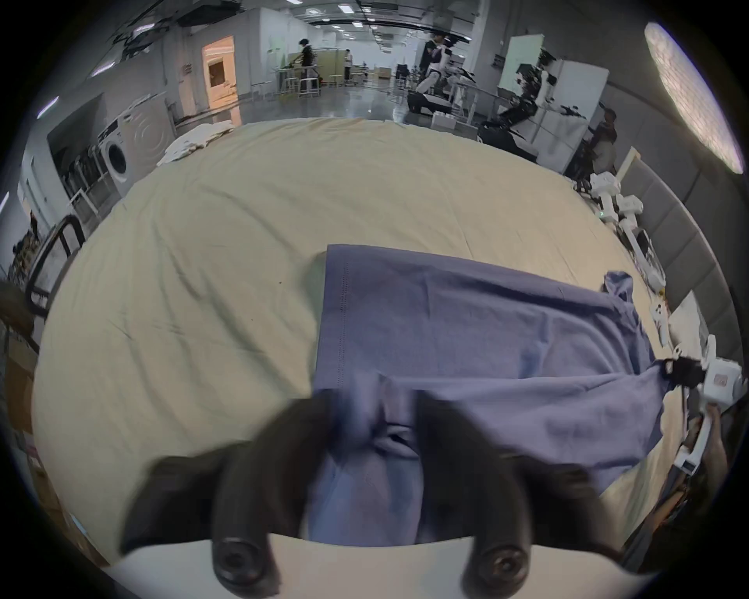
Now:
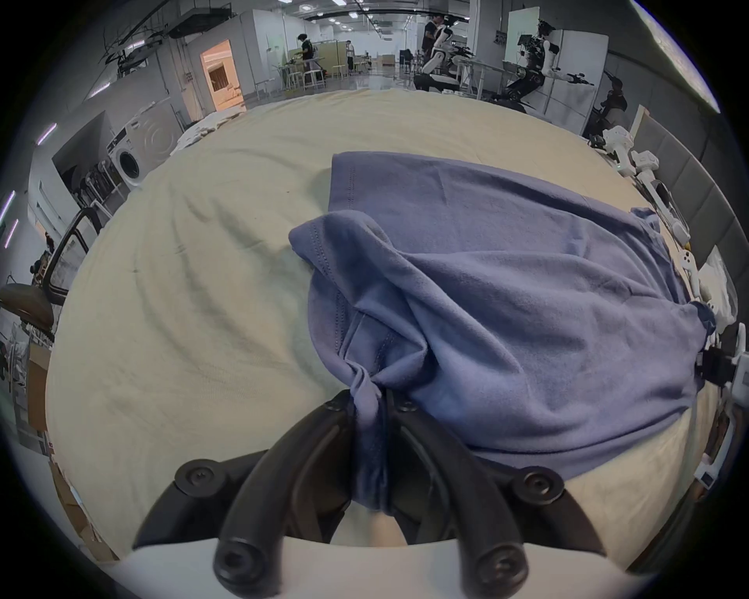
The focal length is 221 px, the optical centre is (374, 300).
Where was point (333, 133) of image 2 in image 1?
[324, 192]
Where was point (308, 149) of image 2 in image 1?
[298, 216]
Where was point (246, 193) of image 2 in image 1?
[237, 272]
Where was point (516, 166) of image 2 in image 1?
[501, 245]
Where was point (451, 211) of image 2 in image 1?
[433, 326]
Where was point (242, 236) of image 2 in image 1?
[240, 336]
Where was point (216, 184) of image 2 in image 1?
[204, 245]
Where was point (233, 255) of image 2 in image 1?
[234, 357]
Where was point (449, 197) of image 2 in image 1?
[433, 311]
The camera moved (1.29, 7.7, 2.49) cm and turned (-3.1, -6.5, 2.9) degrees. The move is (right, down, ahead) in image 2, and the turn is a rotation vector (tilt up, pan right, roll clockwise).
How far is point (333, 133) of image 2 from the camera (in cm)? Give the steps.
Same point in image 1: (324, 192)
Lens distortion: too large to triangulate
Depth: about 25.6 cm
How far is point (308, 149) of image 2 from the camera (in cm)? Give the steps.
Same point in image 1: (298, 216)
Lens distortion: too large to triangulate
Depth: about 22.8 cm
